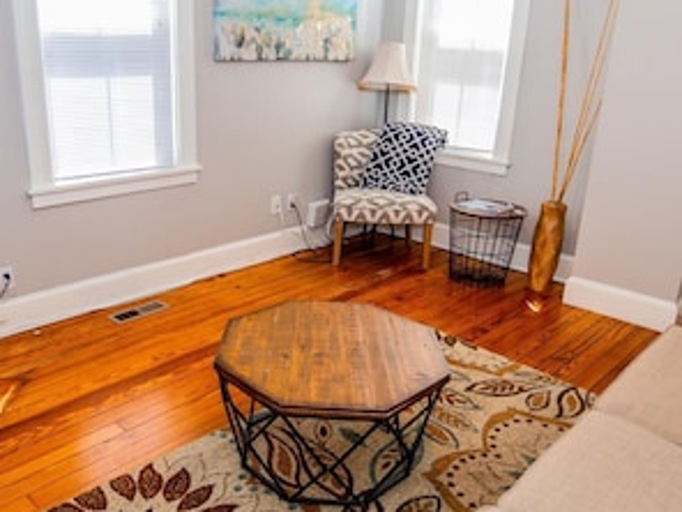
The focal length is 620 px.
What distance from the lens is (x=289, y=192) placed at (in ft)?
14.1

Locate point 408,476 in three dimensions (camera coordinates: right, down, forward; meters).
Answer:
(0.22, 0.77, 2.22)

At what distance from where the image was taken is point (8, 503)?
1940mm

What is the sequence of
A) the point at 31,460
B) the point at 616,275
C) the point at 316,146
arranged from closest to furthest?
1. the point at 31,460
2. the point at 616,275
3. the point at 316,146

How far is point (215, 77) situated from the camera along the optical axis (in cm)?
361

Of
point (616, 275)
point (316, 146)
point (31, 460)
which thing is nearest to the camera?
point (31, 460)

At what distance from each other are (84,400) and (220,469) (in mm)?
748

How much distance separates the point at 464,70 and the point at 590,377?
7.58 feet

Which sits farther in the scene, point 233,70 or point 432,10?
point 432,10

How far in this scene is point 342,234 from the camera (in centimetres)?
428

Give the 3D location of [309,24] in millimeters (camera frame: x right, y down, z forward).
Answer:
(-224, -1504, 4038)

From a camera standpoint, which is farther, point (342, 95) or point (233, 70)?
point (342, 95)

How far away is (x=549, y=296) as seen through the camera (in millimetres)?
3934

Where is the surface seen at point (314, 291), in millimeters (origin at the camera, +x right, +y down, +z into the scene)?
(-183, 217, 3811)

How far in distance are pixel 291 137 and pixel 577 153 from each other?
1782 mm

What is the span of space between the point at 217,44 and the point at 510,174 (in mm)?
2094

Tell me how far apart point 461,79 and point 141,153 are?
7.47ft

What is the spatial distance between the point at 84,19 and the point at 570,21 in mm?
2765

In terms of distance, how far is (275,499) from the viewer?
2062mm

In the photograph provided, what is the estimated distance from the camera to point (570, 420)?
261 centimetres

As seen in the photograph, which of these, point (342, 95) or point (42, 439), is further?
point (342, 95)

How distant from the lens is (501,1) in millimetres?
4128

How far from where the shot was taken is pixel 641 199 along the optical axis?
3.49 m
